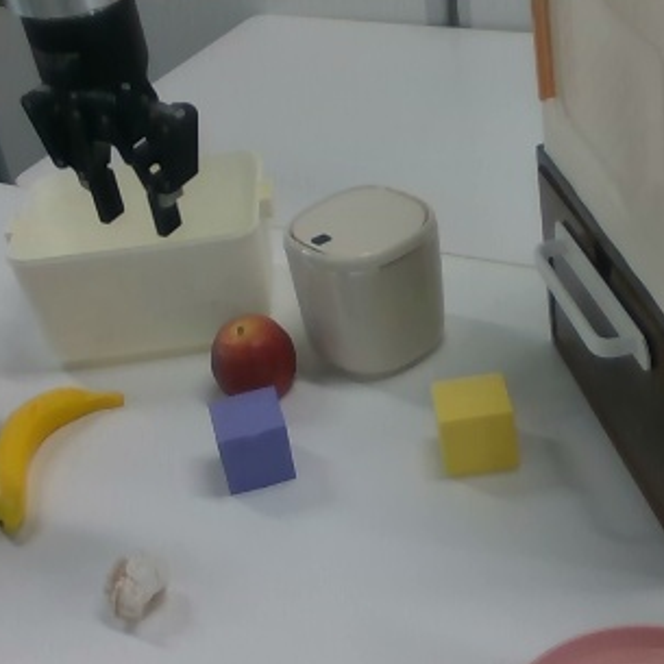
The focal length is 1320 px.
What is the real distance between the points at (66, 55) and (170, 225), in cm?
14.7
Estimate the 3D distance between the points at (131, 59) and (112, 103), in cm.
3.7
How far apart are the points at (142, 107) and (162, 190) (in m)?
0.066
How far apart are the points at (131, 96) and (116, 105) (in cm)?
1.7
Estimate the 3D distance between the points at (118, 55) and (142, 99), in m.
0.038
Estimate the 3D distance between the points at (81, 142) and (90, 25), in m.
0.104
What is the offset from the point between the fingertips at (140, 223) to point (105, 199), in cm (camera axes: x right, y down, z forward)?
-2.5, -1.7, -0.2
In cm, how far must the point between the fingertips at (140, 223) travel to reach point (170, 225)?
3.9
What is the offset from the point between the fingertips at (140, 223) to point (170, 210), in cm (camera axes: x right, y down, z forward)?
2.8, -0.7, -3.3
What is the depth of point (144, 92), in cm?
89.1
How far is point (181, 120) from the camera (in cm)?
88.3
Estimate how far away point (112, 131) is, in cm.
89.7
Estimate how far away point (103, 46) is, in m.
0.853
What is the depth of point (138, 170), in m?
0.918
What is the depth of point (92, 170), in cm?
95.3
